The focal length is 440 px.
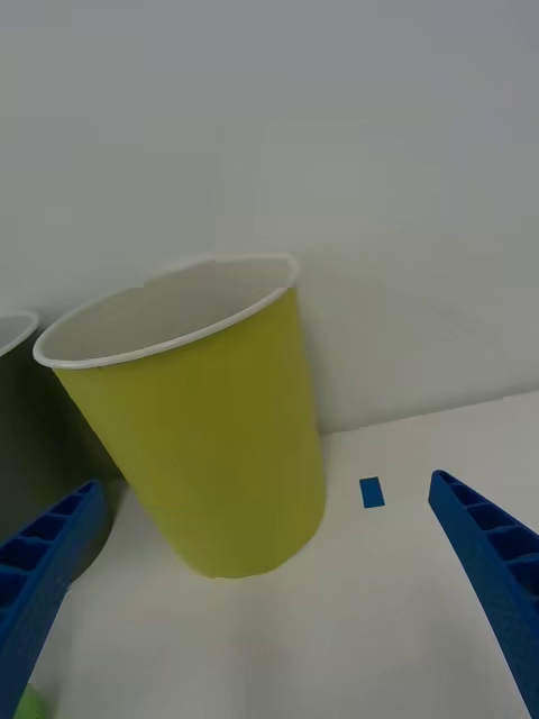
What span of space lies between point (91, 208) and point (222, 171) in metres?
0.127

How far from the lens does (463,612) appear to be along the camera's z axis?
305 millimetres

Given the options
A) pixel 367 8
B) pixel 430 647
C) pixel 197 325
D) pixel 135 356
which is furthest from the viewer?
pixel 197 325

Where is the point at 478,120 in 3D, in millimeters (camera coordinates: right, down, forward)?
(183, -208, 378)

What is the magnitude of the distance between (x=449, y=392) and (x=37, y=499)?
437 millimetres

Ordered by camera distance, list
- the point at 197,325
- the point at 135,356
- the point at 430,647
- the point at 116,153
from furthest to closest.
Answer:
the point at 197,325 → the point at 116,153 → the point at 430,647 → the point at 135,356

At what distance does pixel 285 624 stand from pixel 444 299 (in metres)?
0.335

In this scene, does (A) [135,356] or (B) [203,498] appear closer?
(A) [135,356]

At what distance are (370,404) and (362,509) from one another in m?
0.139

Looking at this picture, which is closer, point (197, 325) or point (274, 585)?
point (274, 585)

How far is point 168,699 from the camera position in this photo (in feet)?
0.995

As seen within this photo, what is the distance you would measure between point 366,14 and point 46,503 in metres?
0.488

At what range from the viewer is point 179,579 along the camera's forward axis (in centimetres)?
39.0

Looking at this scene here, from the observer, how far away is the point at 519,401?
19.16 inches

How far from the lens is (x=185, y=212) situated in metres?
0.410

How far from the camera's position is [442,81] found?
364mm

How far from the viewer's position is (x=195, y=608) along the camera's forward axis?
360 millimetres

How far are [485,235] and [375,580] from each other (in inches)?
12.95

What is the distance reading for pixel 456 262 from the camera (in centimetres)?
43.5

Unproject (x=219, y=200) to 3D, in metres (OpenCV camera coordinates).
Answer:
(-0.045, -0.148, 0.405)

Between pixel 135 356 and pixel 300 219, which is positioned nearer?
pixel 135 356

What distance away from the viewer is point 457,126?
1.244 ft

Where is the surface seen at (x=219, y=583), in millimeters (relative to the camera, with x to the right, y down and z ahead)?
(-42, 192, 376)
